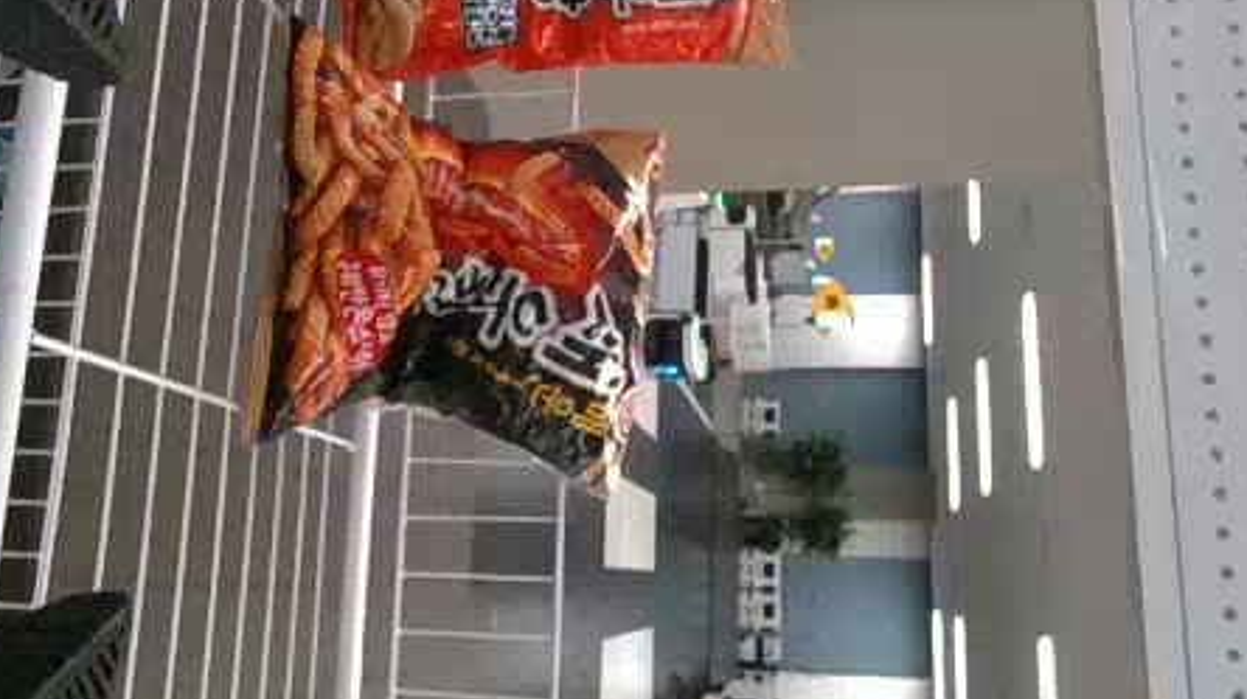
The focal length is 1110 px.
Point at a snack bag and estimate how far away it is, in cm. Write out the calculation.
Position in the image: (464, 276)
Edge pixels: (283, 229), (646, 289)
Size in the image = √((646 − 283)² + (289 − 229)²) = 368 px
True size ≈ 15.2 cm
Distance from the camera = focal length × true size ÷ size in the image = 1110 × 15.2 ÷ 368 = 45.8 cm
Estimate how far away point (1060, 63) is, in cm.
170.4
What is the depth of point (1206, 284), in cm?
47.1
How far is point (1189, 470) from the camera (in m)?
0.46
